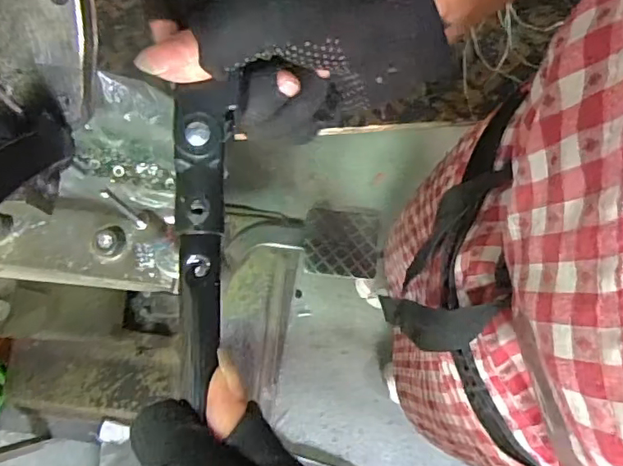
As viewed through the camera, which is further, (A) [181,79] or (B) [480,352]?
(B) [480,352]

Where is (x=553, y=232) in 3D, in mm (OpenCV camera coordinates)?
(83, 0, 187)

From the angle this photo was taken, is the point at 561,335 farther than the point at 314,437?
No

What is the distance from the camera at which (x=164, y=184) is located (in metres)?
0.496

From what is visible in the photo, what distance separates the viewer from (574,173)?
177 millimetres

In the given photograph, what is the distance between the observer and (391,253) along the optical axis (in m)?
0.804

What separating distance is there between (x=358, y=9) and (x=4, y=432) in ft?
4.046

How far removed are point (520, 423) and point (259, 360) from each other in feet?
2.712

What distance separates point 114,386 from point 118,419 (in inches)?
2.92

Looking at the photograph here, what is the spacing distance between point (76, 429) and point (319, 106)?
43.25 inches

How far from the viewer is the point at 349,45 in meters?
0.231

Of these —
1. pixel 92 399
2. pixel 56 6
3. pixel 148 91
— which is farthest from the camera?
pixel 92 399

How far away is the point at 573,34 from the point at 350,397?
1.083 m

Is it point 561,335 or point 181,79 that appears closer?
point 561,335

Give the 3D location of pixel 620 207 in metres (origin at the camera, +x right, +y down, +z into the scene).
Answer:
(0.085, -0.007, 0.150)

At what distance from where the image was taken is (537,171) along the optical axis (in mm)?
202

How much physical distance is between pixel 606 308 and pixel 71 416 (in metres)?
1.167

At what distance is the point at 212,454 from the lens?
198 mm

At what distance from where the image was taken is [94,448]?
114.6 cm

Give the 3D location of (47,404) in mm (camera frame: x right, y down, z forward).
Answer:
(-530, 344, 1122)

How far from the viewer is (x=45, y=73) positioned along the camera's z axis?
6.94 inches

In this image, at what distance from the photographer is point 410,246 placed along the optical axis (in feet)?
2.243

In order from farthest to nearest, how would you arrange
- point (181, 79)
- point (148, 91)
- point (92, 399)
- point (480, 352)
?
point (92, 399)
point (148, 91)
point (480, 352)
point (181, 79)
